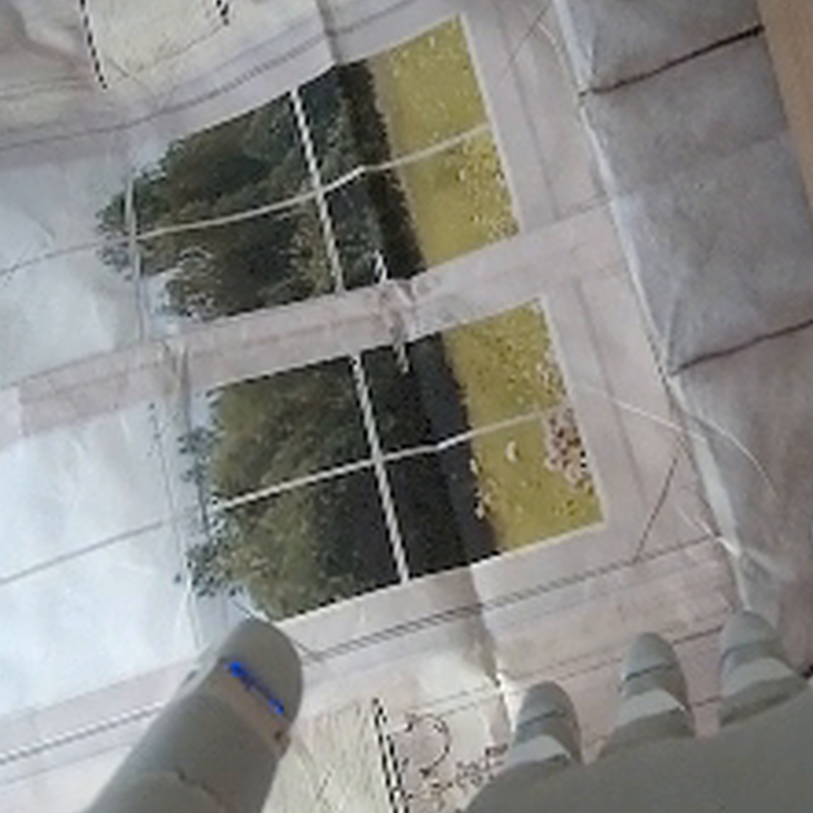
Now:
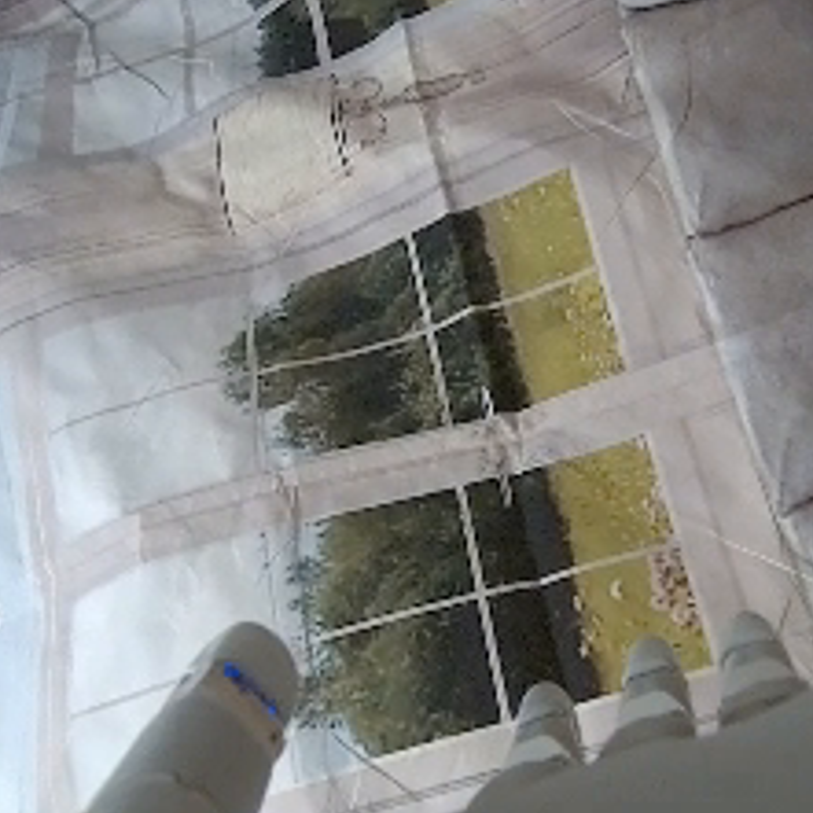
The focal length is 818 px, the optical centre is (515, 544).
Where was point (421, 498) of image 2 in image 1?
[315, 366]
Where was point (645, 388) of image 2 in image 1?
[540, 250]
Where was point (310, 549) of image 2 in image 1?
[203, 420]
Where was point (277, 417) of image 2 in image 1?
[161, 284]
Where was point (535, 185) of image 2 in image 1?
[424, 36]
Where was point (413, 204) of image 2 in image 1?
[297, 55]
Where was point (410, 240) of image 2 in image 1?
[295, 95]
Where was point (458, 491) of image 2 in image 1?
[352, 358]
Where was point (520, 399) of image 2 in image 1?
[414, 263]
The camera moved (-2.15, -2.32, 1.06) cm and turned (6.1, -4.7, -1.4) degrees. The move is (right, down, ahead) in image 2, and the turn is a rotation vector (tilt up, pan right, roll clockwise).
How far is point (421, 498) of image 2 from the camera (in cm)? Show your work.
Match in image 1: (315, 366)
Lens distortion: small, but non-square pixels can throw off triangulation
Estimated depth: about 53.1 cm
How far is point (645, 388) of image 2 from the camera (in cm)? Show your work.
Match in image 1: (540, 250)
Lens distortion: small, but non-square pixels can throw off triangulation
Estimated depth: about 53.4 cm
